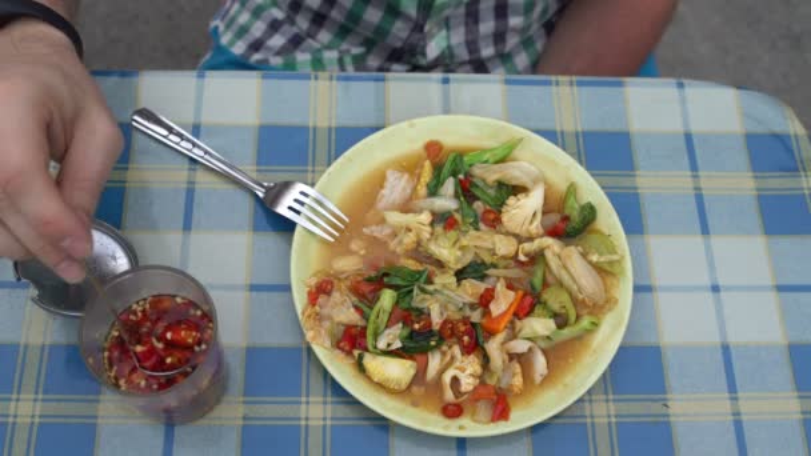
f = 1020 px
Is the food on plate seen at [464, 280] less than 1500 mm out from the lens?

Yes

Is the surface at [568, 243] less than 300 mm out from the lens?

No

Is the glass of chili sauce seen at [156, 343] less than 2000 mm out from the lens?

Yes

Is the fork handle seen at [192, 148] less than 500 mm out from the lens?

No

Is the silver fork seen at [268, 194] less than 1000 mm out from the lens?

Yes

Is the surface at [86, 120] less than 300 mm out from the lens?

No

